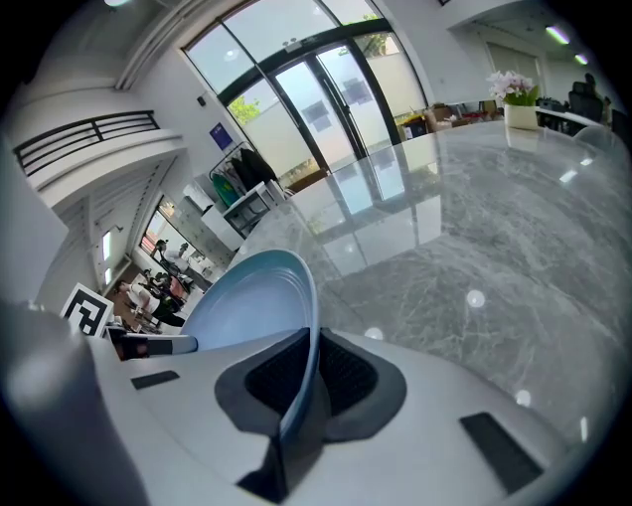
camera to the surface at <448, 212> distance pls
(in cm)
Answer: 13.7cm
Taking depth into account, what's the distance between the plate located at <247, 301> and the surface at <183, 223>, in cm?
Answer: 361.9cm
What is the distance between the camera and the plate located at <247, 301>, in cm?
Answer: 17.2cm
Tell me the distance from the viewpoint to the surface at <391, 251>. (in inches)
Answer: 5.8in
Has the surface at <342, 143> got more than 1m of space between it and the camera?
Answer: yes
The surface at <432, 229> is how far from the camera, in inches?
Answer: 5.3in
